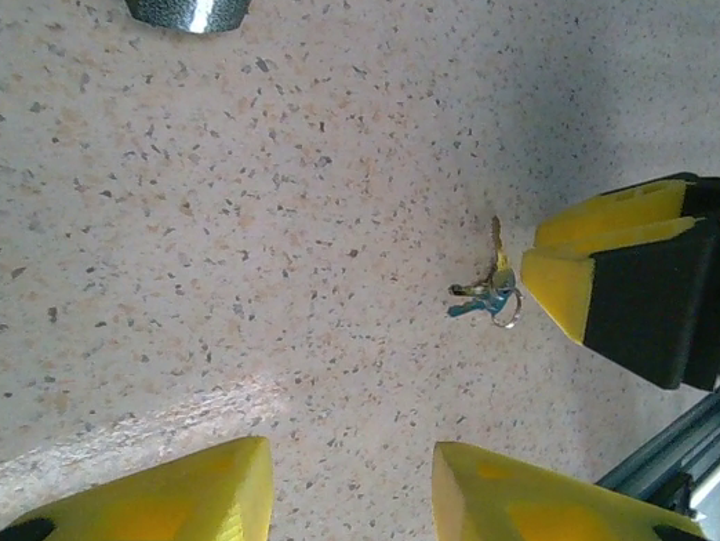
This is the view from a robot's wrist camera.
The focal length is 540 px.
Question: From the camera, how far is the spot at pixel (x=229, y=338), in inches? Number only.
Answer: 6.9

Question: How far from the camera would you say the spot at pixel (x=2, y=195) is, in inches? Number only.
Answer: 5.1

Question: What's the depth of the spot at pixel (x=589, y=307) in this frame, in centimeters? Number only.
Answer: 19.6

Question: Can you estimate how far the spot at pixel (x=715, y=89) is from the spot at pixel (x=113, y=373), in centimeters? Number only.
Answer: 45.4

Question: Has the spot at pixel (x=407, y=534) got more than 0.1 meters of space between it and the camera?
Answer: yes

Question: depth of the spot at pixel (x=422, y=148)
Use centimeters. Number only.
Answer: 22.0

